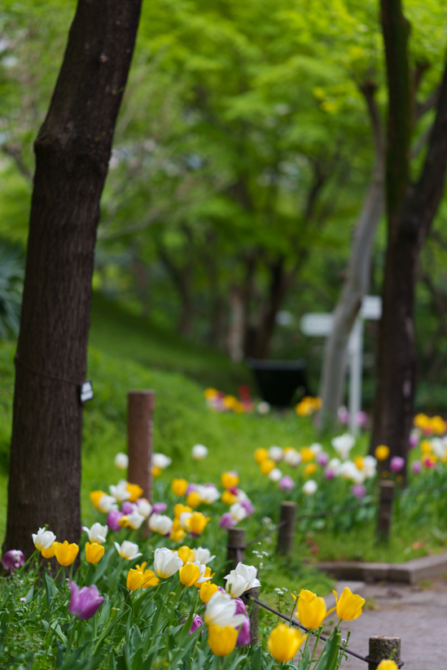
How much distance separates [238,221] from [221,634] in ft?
89.3

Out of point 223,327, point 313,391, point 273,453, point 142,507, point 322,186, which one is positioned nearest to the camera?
point 142,507

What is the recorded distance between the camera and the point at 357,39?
19.3m

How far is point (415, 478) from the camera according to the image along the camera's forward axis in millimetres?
15653

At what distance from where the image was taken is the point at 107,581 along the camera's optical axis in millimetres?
7430

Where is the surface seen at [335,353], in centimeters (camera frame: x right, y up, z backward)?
(163, -27, -2337)

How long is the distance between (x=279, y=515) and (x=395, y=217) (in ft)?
15.3

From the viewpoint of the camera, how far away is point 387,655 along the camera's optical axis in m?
5.65

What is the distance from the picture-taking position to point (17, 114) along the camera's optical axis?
2290 centimetres

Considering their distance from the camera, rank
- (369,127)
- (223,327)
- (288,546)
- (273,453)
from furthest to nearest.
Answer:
1. (223,327)
2. (369,127)
3. (273,453)
4. (288,546)

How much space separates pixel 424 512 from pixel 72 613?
8.67 meters

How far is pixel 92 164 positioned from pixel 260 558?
2250 mm

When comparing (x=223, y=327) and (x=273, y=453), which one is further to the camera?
(x=223, y=327)

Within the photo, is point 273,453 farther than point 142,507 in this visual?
Yes

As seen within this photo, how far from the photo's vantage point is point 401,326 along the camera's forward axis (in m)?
15.4

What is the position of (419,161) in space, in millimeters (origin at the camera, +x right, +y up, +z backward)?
(3480, 3076, -28664)

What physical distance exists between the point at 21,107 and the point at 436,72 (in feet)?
19.0

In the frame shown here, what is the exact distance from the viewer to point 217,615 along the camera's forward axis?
4983mm

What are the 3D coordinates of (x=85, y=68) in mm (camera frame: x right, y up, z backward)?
(-726, 1396, -8449)

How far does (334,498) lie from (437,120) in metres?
4.14

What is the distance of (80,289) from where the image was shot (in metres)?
8.54

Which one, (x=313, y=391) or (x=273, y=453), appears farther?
(x=313, y=391)

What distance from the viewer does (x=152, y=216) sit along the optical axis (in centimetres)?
2933
